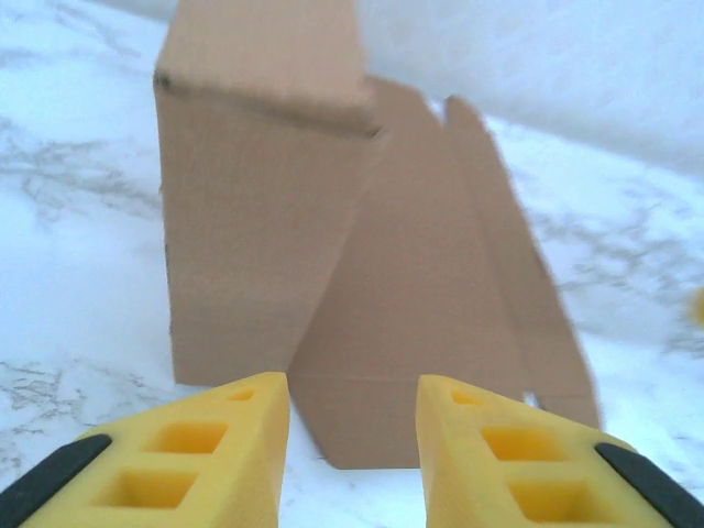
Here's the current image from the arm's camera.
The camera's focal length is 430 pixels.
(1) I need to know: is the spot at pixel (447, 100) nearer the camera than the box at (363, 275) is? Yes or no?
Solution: no
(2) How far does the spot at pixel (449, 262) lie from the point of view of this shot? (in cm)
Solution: 31.8 centimetres
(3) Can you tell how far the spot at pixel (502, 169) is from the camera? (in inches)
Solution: 16.4 inches
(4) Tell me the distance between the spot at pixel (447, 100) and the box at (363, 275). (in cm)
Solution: 27.5 centimetres
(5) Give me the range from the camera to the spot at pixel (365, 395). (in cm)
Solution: 23.6 centimetres
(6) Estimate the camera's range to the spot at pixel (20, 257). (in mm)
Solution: 221 millimetres
